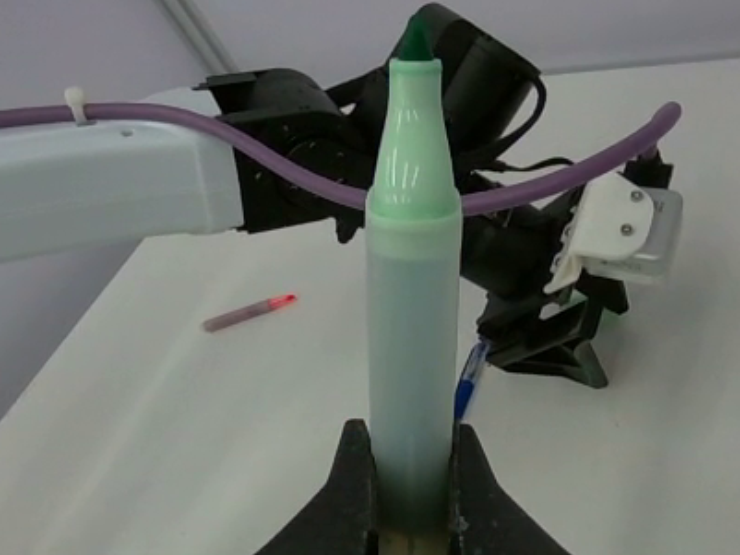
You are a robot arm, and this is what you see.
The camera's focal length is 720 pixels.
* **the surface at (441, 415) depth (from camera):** 11 cm
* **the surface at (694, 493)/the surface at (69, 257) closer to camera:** the surface at (694, 493)
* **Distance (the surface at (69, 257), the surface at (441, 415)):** 87 cm
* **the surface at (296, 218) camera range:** 36 cm
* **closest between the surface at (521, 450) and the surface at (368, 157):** the surface at (368, 157)
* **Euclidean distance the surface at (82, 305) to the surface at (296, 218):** 64 cm
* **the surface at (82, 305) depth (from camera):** 92 cm
